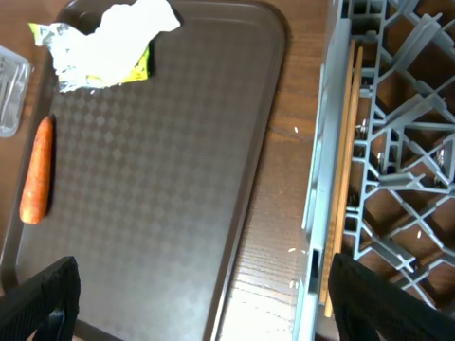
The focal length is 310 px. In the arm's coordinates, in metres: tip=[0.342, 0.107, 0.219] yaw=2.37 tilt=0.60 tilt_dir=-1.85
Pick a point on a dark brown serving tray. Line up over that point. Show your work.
Dark brown serving tray: pixel (160, 135)
Where the gripper would land: (275, 224)
Offset right in the picture ≈ -0.129 m
Offset up in the picture ≈ 0.098 m
Picture right, in the arm's axes = (cos(yaw), sin(yaw)) = (cos(2.37), sin(2.37)) = (-0.717, 0.697)
Picture up, in the arm's axes = (-sin(yaw), cos(yaw)) = (-0.697, -0.717)
Move = offset right * picture right + offset up * picture up = -0.129 * (-0.717, 0.697) + 0.098 * (-0.697, -0.717) = (0.024, -0.160) m
Target = tip + move = (0.342, 0.107) + (0.024, -0.160) = (0.366, -0.053) m
Length of the move = sqrt(0.024^2 + (-0.160)^2) = 0.162 m
Lined up before moving (within 0.02 m)? 0.162 >= 0.02, so no
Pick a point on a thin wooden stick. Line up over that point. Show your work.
Thin wooden stick: pixel (350, 138)
Where the gripper would land: (275, 224)
Offset right in the picture ≈ 0.068 m
Offset up in the picture ≈ 0.079 m
Picture right, in the arm's axes = (cos(yaw), sin(yaw)) = (cos(2.37), sin(2.37)) = (-0.717, 0.697)
Picture up, in the arm's axes = (-sin(yaw), cos(yaw)) = (-0.697, -0.717)
Move = offset right * picture right + offset up * picture up = 0.068 * (-0.717, 0.697) + 0.079 * (-0.697, -0.717) = (-0.104, -0.009) m
Target = tip + move = (0.342, 0.107) + (-0.104, -0.009) = (0.238, 0.098) m
Length of the move = sqrt((-0.104)^2 + (-0.009)^2) = 0.104 m
Lined up before moving (within 0.02 m)? 0.104 >= 0.02, so no
